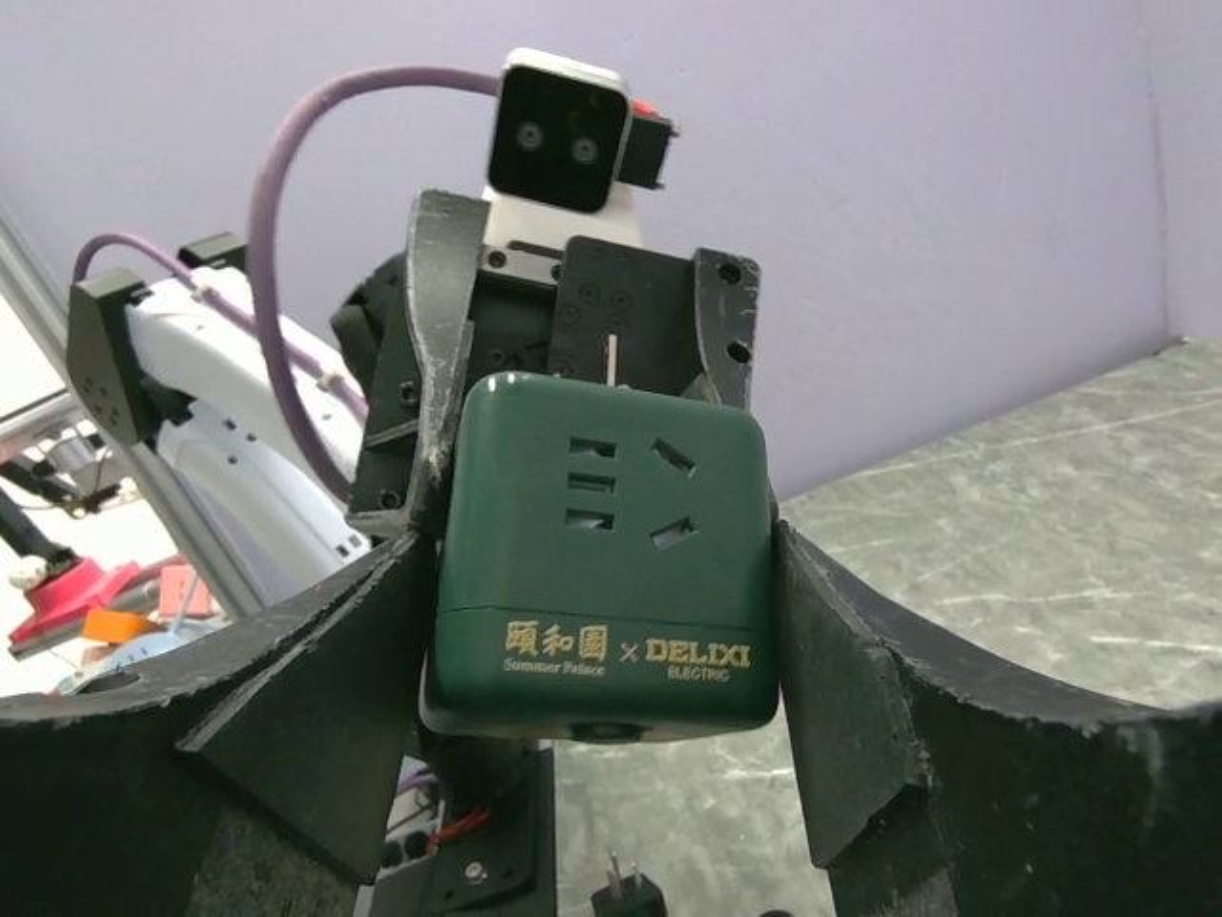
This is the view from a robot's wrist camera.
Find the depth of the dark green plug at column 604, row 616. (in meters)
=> Close to 0.115 meters.
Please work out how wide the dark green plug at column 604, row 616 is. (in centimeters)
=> That'd be about 5.3 centimeters.
